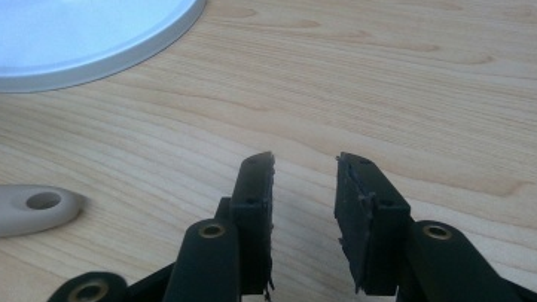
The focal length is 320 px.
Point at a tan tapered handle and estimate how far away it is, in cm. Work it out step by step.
Location: (3, 210)
Edge pixels: (19, 184), (21, 233)
Apparent span = sqrt((21 - 19)**2 + (233 - 184)**2) = 49 px
True span ~ 2.1 cm
Distance from the camera = focal length * true span / apparent span = 320 * 2.1 / 49 = 13.7 cm
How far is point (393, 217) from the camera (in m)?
0.074
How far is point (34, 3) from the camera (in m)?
0.242
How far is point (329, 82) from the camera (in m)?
0.197
